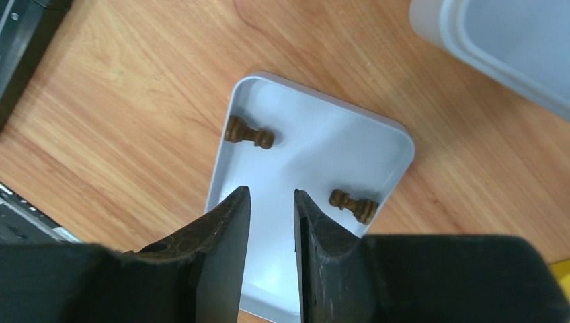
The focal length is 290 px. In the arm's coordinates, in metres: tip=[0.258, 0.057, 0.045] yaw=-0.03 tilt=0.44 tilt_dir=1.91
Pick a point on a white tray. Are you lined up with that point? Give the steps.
White tray: at (343, 148)
Going straight down, the gripper lands at: (281, 165)
Gap right in the picture ~ 0.036 m
Gap up in the picture ~ 0.015 m
Picture right, in the arm's axes = (cos(yaw), sin(yaw)) = (cos(-0.03), sin(-0.03)) = (1.000, -0.030)
Picture up, in the arm's axes = (-sin(yaw), cos(yaw)) = (0.030, 1.000)
Move = gap right * picture right + gap up * picture up = 0.036 * (1.000, -0.030) + 0.015 * (0.030, 1.000) = (0.036, 0.014) m
Goal = tip + move = (0.258, 0.057) + (0.036, 0.014) = (0.294, 0.071) m
Distance to move = sqrt(0.036**2 + 0.014**2) = 0.039 m
Lined up (within 0.02 m)? 0.039 >= 0.02, so no
